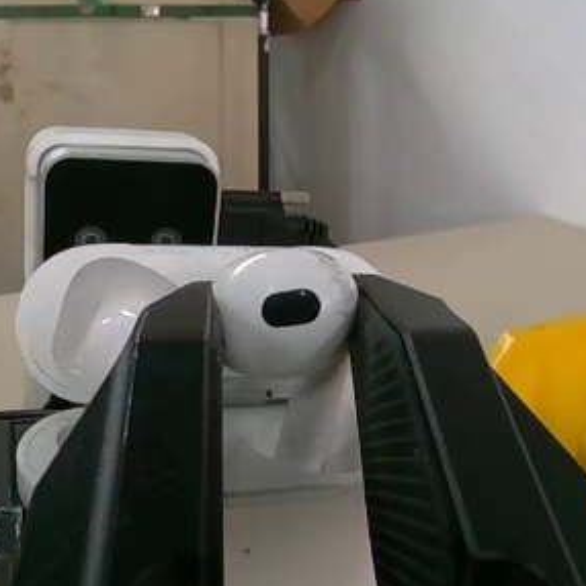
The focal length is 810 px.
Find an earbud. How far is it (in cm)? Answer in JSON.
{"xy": [283, 300], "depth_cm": 9.5}
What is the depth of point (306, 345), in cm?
9.5
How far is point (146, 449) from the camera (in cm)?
6.5
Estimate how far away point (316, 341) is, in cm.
9.5
